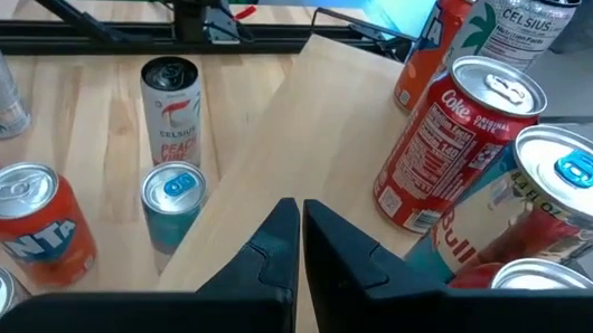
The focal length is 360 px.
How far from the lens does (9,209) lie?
0.26 meters

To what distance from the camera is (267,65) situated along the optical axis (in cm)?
64.3

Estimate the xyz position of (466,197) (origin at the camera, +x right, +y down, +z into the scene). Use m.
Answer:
(0.081, 0.015, 0.180)

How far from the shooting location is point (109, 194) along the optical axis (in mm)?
415

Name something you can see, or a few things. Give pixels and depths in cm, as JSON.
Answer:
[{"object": "Coke", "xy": [454, 142], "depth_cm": 21.0}, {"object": "Celsius", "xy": [169, 108], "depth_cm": 33.8}]

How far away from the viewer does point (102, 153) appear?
0.45 m

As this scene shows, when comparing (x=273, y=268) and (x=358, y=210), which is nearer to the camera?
(x=273, y=268)

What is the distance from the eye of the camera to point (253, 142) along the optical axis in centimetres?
31.4

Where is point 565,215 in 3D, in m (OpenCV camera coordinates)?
(0.100, 0.018, 0.141)

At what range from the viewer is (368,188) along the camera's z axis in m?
0.31

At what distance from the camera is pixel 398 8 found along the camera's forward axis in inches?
115.44

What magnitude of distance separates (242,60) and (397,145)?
449 millimetres

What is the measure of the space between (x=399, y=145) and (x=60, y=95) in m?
0.49

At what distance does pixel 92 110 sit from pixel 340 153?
1.234 feet

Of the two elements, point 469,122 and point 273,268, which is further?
point 469,122

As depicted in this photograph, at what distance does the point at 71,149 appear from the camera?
1.460 feet

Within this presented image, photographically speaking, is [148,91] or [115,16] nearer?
[148,91]

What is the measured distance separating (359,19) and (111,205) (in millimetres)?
666
